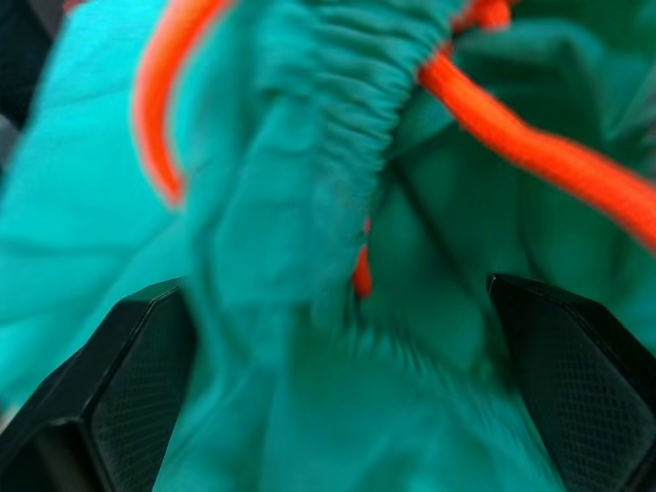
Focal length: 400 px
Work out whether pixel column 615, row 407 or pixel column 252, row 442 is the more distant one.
Between pixel column 615, row 407 and pixel column 252, row 442, the one lying at greater depth is pixel column 252, row 442.
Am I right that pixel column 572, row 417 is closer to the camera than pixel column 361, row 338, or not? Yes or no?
Yes.
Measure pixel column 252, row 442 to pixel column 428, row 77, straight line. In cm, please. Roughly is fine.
From pixel column 252, row 442 to pixel column 428, row 77 it is 8 cm.
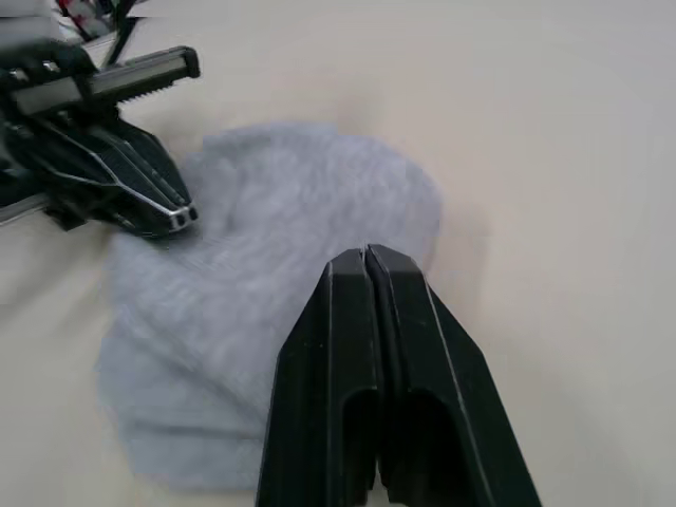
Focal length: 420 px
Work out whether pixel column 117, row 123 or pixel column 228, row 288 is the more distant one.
Between pixel column 117, row 123 and pixel column 228, row 288, the one lying at greater depth is pixel column 117, row 123.
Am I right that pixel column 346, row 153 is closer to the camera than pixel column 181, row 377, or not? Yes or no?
No.
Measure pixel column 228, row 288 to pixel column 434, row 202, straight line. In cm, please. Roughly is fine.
From pixel column 228, row 288 to pixel column 434, row 202 it is 6 cm.
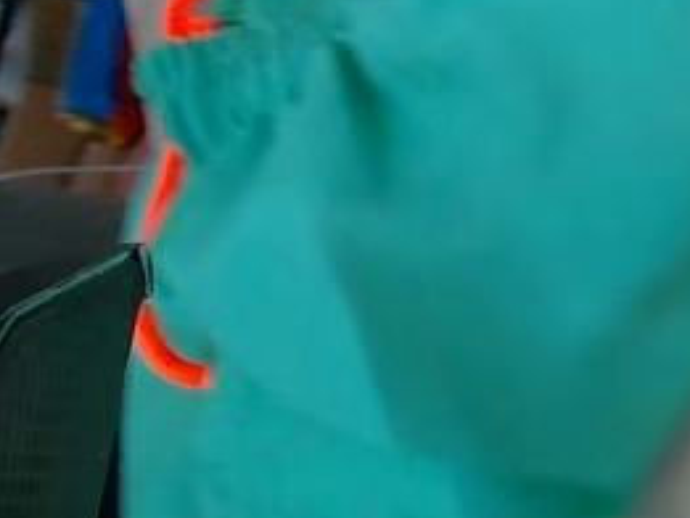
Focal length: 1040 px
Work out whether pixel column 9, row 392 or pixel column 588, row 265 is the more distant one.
Between pixel column 9, row 392 and pixel column 588, row 265, the one lying at greater depth is pixel column 588, row 265.
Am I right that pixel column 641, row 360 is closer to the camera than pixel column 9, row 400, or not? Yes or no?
No.
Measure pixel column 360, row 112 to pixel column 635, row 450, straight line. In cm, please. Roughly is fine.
From pixel column 360, row 112 to pixel column 635, row 450 it is 5 cm.
